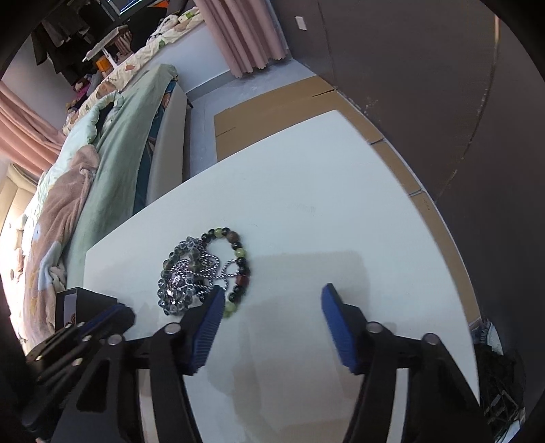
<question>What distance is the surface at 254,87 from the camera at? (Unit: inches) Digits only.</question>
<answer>44.3</answer>
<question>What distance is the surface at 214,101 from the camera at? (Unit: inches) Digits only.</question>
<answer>47.7</answer>
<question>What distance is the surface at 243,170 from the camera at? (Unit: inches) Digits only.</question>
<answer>7.9</answer>
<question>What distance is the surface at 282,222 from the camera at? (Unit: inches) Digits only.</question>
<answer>6.5</answer>
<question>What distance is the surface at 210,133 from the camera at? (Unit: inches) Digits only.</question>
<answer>40.9</answer>
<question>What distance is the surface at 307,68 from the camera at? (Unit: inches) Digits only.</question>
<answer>41.7</answer>
